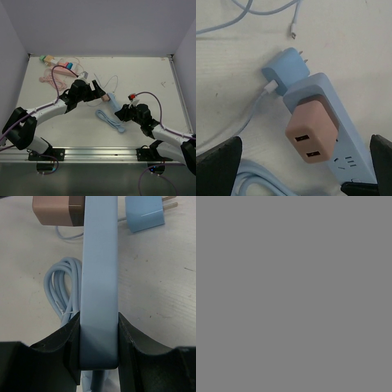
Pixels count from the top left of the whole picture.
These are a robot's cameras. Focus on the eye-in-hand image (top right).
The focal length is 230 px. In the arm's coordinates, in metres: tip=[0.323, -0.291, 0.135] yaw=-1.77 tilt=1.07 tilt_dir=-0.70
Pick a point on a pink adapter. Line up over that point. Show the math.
Pink adapter: pixel (310, 132)
Where the gripper would land: (233, 127)
Error right in the image ~ 0.014 m
Error up in the image ~ 0.003 m
Image right, in the arm's axes = (cos(yaw), sin(yaw)) = (cos(-1.77), sin(-1.77)) = (-0.198, -0.980)
Image up, in the arm's axes = (-sin(yaw), cos(yaw)) = (0.980, -0.198)
Move = error right * image right + error up * image up = 0.014 * (-0.198, -0.980) + 0.003 * (0.980, -0.198) = (0.000, -0.014) m
Target = tip + move = (0.323, -0.291) + (0.000, -0.014) = (0.323, -0.305) m
Length of the move = sqrt(0.000**2 + (-0.014)**2) = 0.014 m
Lined up to begin with (within 0.02 m)? 0.014 < 0.02, so yes
